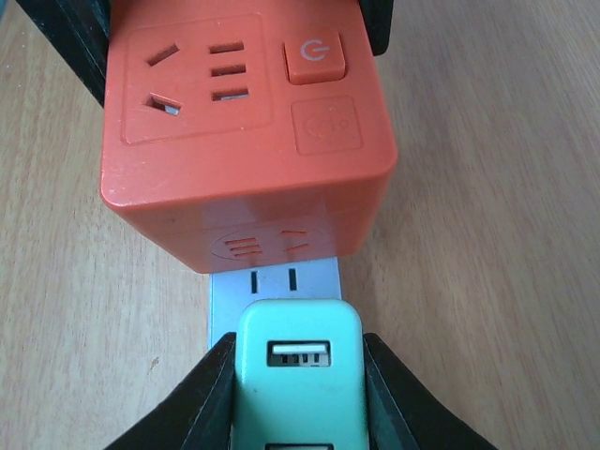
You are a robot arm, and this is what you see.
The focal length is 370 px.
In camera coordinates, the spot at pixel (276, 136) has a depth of 0.07 m.
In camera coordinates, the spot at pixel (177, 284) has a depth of 0.16 m.
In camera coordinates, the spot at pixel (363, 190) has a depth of 0.07 m.
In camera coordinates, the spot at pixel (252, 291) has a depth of 0.12 m.
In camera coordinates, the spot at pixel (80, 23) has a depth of 0.08 m.
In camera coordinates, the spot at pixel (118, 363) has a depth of 0.15 m.
